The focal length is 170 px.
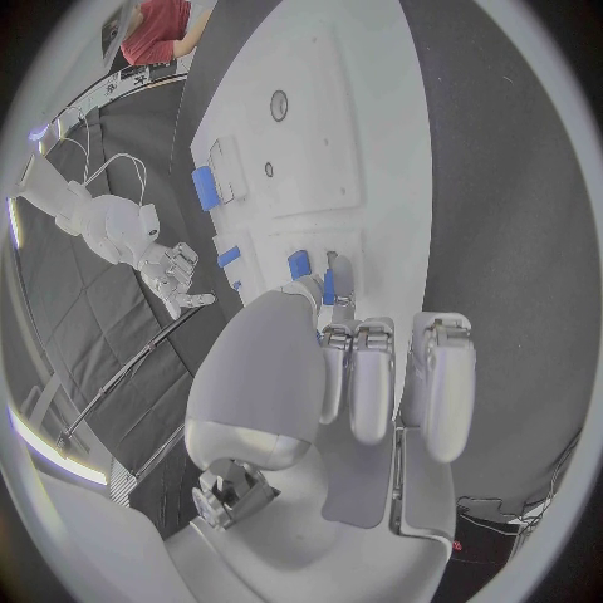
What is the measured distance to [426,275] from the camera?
0.101 meters

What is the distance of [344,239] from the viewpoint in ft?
0.426

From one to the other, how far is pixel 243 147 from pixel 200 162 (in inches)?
6.68

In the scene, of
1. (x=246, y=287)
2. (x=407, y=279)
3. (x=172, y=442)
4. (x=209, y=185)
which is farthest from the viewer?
(x=172, y=442)

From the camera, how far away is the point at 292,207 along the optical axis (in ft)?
0.497

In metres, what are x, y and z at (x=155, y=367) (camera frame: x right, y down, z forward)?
(-0.949, 0.335, 0.823)

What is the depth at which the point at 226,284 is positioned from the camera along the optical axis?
0.474 m

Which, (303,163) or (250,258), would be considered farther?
(250,258)

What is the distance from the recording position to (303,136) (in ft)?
0.353

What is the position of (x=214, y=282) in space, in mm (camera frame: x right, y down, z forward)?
(-334, -61, 587)

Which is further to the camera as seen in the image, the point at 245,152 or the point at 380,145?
the point at 245,152

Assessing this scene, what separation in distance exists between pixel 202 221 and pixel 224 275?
134 mm

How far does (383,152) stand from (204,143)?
0.966 feet

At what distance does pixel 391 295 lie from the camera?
0.425 feet

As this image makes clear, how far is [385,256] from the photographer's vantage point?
11.9cm

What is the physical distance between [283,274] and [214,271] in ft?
1.362

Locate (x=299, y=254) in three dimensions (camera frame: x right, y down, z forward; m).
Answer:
(-0.004, -0.037, 0.163)

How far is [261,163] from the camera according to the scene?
5.96 inches

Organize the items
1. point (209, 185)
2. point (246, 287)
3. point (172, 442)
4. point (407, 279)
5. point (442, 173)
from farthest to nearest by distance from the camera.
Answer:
point (172, 442), point (246, 287), point (209, 185), point (407, 279), point (442, 173)

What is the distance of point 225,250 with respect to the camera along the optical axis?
1.027 feet

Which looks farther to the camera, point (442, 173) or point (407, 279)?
point (407, 279)

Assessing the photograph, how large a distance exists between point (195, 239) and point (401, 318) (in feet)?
2.170
